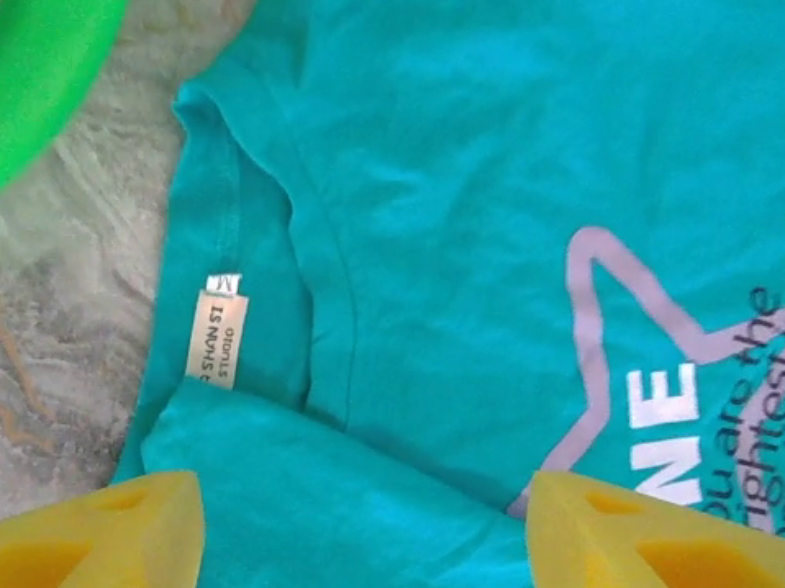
- Would the teal t-shirt at pixel 528,159 be left of centre in a horizontally flipped copy of this image?
- yes
- Which direction, left or right, would a camera pan that heads away from the teal t-shirt at pixel 528,159?
- left
